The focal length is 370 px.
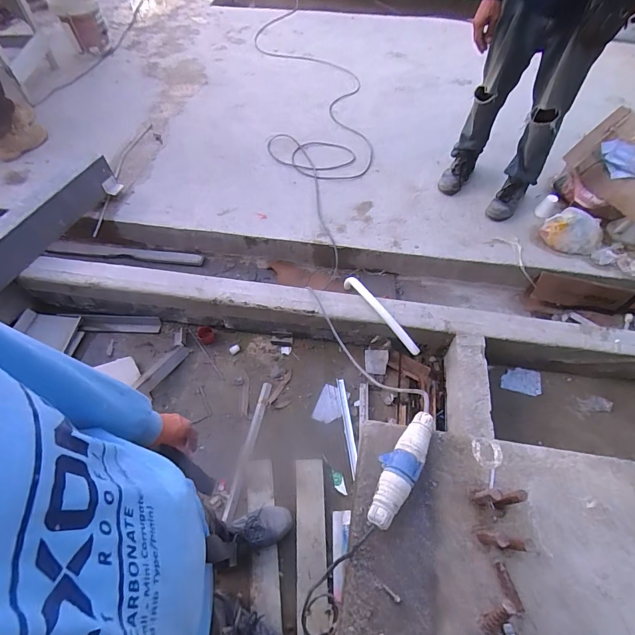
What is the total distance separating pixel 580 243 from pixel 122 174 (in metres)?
2.200

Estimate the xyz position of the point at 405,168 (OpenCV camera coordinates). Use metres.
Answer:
(0.460, -0.779, 1.952)

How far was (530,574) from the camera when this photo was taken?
21.72 inches

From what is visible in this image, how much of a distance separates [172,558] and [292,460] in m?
1.063

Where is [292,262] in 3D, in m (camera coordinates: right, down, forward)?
(-0.123, -0.270, 1.818)

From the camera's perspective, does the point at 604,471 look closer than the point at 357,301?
Yes

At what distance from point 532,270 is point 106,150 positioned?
218.5cm

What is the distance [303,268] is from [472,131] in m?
0.973

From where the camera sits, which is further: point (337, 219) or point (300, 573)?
point (337, 219)

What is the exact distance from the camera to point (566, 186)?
168.2 centimetres

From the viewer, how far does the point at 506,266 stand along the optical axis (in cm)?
162.0

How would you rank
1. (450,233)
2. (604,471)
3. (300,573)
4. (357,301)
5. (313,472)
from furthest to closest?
(450,233)
(357,301)
(313,472)
(300,573)
(604,471)

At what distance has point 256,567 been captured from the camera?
1.166 meters

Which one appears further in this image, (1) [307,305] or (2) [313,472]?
(1) [307,305]

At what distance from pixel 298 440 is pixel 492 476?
2.771 ft

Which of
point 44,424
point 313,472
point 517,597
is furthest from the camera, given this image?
point 313,472

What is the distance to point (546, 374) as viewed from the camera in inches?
57.99

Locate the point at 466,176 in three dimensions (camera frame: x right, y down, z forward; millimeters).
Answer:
(744, -706, 1862)

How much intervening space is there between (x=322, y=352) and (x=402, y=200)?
0.876 meters

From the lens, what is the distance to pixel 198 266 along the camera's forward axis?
6.015ft

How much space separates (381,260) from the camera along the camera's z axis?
171.7cm

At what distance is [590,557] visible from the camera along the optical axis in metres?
0.563

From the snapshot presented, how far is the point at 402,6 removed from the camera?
2.182 m
